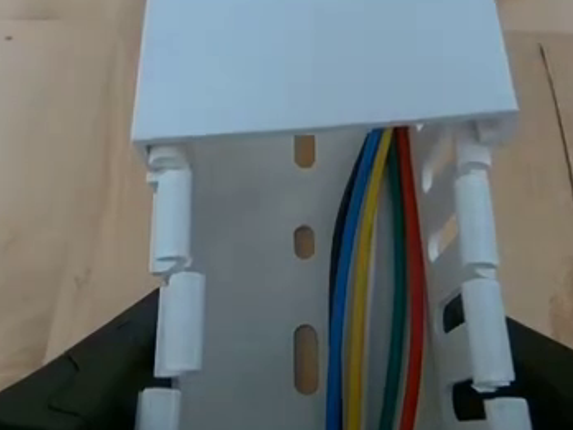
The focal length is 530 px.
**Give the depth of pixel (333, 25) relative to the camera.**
about 7.6 cm

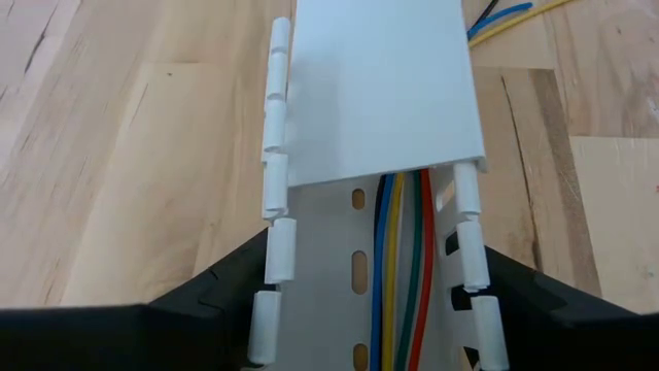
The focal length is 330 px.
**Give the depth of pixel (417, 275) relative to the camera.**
about 9.8 cm

